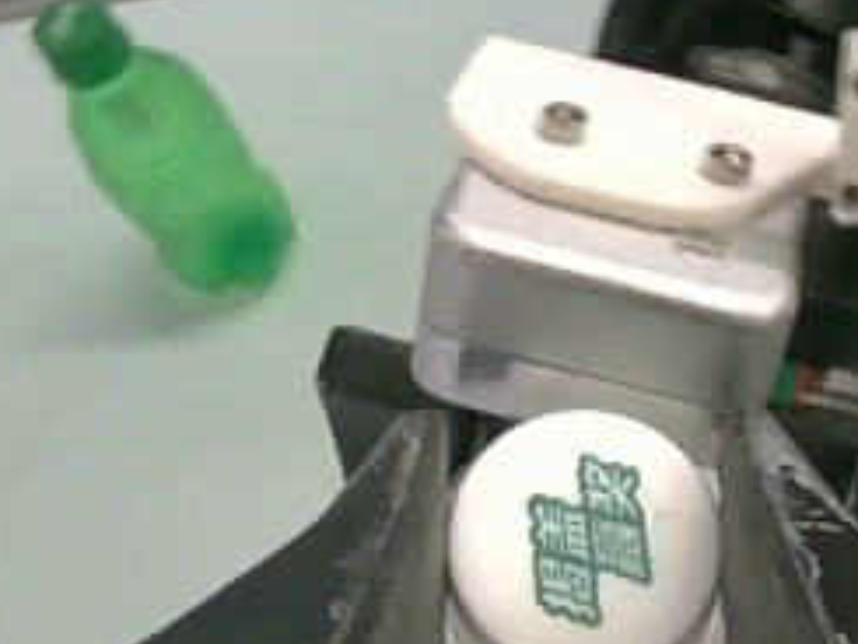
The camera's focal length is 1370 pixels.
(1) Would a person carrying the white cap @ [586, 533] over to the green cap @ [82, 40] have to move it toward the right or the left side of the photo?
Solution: Left.
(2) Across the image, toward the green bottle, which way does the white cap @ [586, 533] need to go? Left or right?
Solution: Left.
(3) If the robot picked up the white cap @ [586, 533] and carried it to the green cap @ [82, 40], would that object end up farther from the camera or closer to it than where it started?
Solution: Farther.
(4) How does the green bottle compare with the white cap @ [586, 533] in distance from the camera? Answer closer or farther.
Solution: Farther.
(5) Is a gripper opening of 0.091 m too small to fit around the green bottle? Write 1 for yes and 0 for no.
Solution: 0
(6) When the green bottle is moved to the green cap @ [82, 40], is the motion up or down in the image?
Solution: Up.
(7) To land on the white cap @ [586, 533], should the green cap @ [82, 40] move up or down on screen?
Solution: Down.
